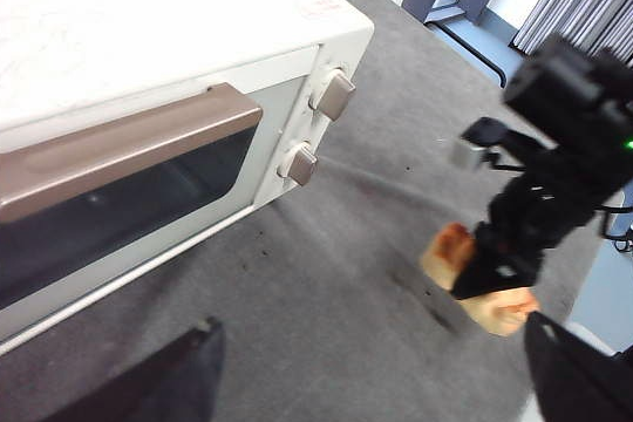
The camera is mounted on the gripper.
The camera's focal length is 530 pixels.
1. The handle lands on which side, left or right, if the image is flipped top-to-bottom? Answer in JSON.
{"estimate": "left"}
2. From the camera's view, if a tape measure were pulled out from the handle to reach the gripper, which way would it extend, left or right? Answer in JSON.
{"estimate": "right"}
